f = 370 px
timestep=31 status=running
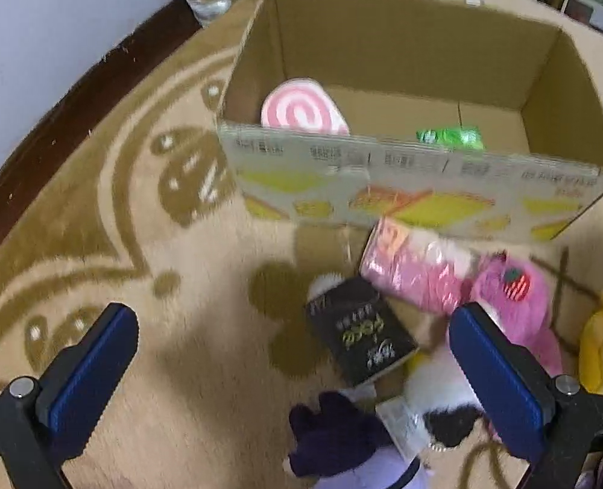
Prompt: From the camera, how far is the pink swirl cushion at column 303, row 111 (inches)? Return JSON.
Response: {"answer_in": 9.6}

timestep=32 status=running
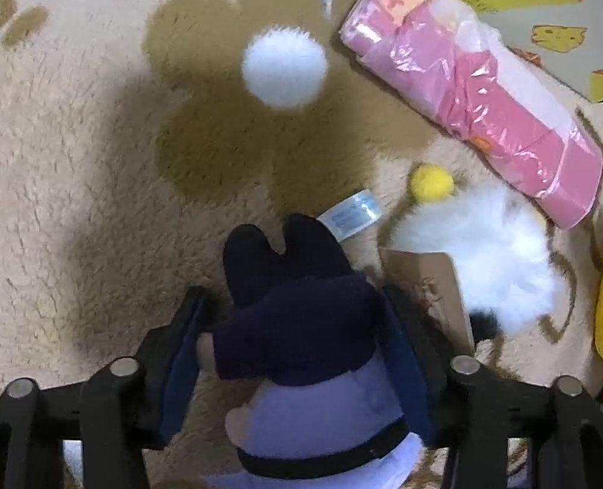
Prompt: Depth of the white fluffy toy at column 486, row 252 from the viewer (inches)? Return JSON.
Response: {"answer_in": 4.1}

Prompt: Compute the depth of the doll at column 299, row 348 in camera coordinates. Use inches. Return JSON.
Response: {"answer_in": 3.6}

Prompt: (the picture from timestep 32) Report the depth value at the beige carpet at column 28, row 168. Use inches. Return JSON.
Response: {"answer_in": 4.3}

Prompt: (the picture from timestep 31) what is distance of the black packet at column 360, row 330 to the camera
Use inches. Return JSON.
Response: {"answer_in": 8.6}

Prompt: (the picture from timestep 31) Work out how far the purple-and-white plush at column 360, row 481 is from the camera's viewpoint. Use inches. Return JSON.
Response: {"answer_in": 6.6}

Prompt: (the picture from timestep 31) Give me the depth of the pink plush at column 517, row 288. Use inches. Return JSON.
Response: {"answer_in": 7.0}

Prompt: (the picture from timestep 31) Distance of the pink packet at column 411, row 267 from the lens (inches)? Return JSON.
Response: {"answer_in": 9.0}

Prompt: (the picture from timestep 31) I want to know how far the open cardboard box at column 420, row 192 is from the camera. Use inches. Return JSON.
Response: {"answer_in": 8.2}

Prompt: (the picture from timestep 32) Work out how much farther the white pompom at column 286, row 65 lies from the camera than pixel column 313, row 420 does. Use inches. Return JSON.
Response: {"answer_in": 1.4}

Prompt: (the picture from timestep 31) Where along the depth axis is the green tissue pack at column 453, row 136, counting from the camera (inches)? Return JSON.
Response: {"answer_in": 10.2}

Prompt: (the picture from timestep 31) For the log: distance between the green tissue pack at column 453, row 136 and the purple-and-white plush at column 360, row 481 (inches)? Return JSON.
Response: {"answer_in": 9.6}

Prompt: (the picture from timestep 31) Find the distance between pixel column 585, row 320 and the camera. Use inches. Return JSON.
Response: {"answer_in": 9.0}

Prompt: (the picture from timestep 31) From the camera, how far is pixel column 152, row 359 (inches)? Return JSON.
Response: {"answer_in": 9.2}

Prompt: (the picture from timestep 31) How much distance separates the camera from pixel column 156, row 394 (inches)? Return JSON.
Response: {"answer_in": 8.8}

